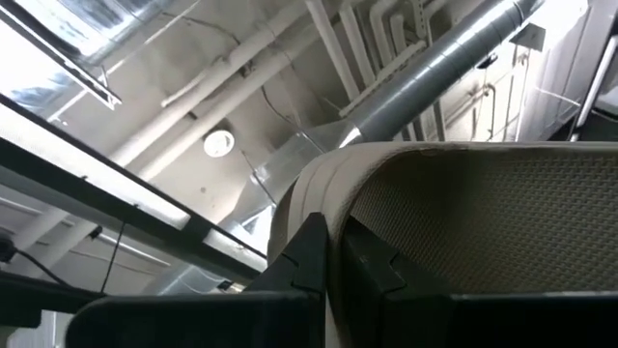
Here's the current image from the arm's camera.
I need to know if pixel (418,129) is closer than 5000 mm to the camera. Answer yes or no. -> Yes
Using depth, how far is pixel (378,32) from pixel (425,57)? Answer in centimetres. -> 36.9 cm
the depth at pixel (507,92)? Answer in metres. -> 3.647 m
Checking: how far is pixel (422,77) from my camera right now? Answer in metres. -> 2.042 m
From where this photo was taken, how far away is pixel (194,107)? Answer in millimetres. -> 1766 mm
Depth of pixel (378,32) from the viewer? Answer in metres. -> 1.988 m
